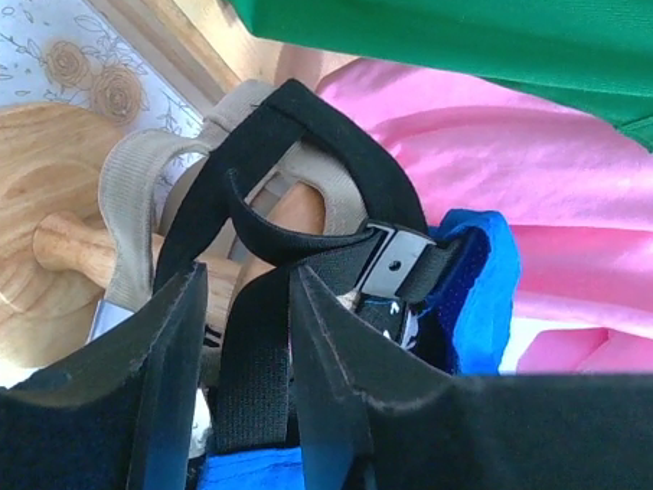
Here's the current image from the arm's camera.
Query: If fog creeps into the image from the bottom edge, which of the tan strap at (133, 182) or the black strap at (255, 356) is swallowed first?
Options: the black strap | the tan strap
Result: the black strap
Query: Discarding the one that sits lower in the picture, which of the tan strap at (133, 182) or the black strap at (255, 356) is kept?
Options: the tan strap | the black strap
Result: the tan strap
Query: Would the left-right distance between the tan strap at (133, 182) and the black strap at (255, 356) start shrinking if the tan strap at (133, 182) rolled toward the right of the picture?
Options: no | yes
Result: yes
